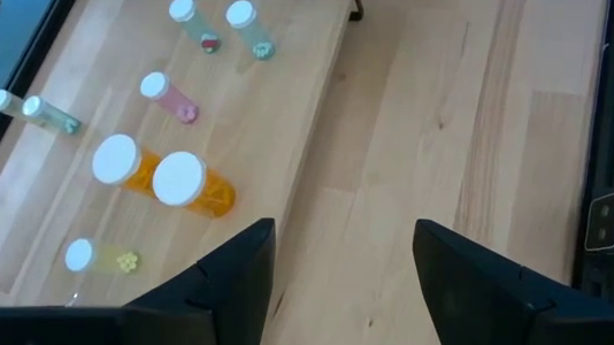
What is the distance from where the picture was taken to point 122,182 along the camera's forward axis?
32.1 cm

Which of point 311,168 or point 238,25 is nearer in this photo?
point 238,25

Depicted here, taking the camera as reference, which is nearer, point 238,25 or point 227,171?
point 238,25

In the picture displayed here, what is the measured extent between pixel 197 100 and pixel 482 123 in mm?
296

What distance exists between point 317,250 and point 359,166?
3.70 inches

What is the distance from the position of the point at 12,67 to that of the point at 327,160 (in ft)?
1.664

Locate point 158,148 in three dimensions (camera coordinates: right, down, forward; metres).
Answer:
(-0.160, -0.025, 0.402)

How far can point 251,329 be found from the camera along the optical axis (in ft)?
0.266

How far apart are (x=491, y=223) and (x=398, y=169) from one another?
0.097 metres

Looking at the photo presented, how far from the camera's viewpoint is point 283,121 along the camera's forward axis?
369 mm

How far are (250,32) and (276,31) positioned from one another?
2.42 inches

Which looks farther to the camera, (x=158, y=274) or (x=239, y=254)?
(x=158, y=274)

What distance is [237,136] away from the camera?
378 mm

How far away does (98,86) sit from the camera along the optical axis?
519mm

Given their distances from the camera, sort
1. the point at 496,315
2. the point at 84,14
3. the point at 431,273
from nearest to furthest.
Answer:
1. the point at 496,315
2. the point at 431,273
3. the point at 84,14

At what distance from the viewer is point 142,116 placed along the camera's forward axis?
0.477m

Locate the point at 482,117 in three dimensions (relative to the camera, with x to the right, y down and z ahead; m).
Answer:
(0.172, -0.053, 0.362)

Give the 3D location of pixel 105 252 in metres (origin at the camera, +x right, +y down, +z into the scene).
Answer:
(-0.178, 0.070, 0.327)

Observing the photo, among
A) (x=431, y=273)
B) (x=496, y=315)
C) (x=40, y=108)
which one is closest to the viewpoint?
(x=496, y=315)

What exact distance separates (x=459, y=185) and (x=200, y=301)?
1.074 feet

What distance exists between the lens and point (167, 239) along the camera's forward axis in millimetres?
360

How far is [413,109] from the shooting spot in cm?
38.3

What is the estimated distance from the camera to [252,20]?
342mm
